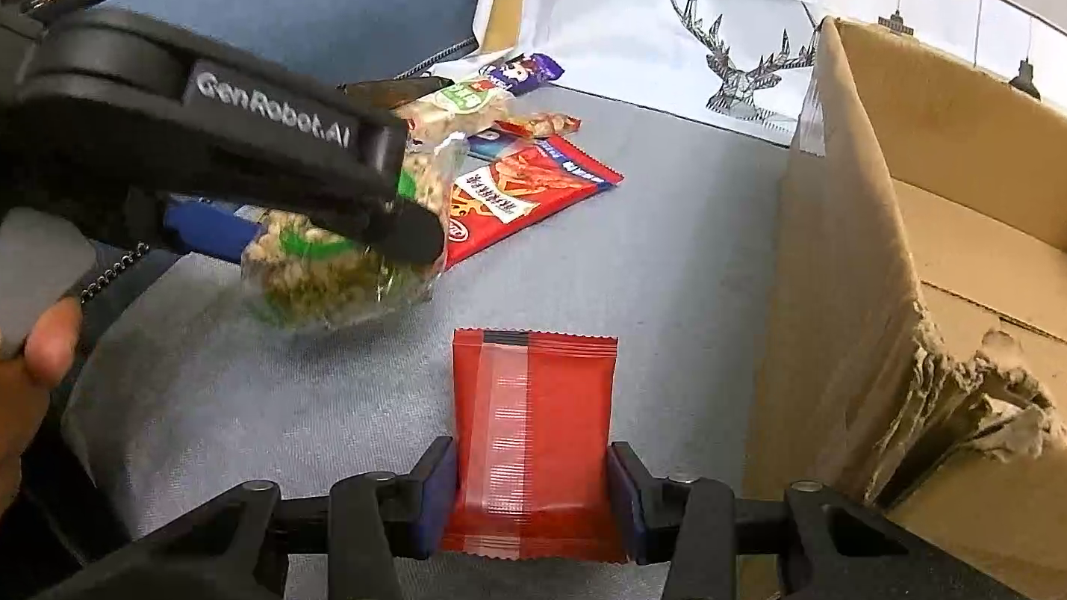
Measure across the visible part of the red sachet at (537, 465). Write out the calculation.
True size ≈ 5.7 cm
Endpoints: (533, 557), (544, 333)
Apparent size = √((544 − 533)² + (557 − 333)²) = 224 px
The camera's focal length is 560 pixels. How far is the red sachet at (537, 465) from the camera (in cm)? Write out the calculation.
Distance = focal length × true size ÷ apparent size = 560 × 5.7 ÷ 224 = 14.2 cm
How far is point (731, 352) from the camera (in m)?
0.26
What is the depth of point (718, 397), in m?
0.24
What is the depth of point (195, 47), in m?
0.08
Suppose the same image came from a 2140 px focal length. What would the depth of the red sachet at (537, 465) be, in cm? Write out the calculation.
Distance = focal length × true size ÷ apparent size = 2140 × 5.7 ÷ 224 = 54.5 cm
